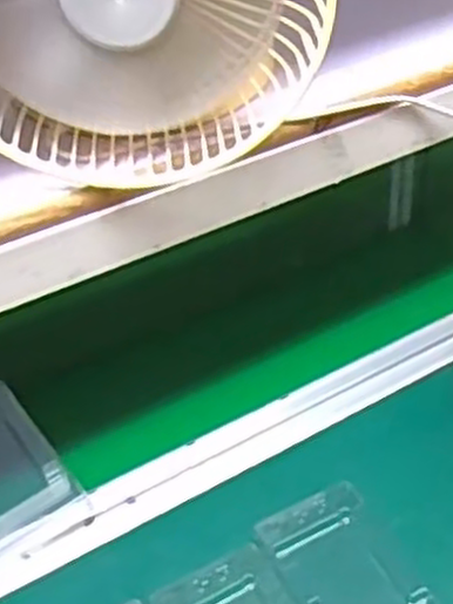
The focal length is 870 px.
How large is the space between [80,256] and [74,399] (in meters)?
0.42

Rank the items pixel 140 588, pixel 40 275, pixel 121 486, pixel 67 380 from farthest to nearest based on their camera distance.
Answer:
1. pixel 67 380
2. pixel 121 486
3. pixel 140 588
4. pixel 40 275

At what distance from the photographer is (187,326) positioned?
963 millimetres

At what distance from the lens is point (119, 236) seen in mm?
493

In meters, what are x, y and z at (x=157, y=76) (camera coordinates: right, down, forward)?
(-0.036, -0.120, 0.467)

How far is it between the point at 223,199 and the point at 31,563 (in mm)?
265

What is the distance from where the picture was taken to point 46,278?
481mm

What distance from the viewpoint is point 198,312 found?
967mm

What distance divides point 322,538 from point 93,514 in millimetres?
154

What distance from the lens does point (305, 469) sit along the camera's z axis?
1.988 ft

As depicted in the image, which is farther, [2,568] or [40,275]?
[2,568]

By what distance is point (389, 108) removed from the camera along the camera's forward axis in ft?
1.77

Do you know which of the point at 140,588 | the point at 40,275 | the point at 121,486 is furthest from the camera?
the point at 121,486

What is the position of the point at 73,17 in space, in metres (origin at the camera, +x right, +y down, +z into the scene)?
(-0.070, -0.131, 0.407)

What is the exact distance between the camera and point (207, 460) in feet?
2.05

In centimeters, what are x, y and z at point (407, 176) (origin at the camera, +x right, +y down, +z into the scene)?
(22.8, -15.8, 108.0)

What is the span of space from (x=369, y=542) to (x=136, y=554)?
5.88 inches

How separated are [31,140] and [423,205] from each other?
2.401ft

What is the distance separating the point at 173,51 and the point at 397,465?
1.037ft

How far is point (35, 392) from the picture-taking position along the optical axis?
84.7 centimetres

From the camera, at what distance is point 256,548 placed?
0.55m

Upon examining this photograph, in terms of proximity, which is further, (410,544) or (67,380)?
(67,380)
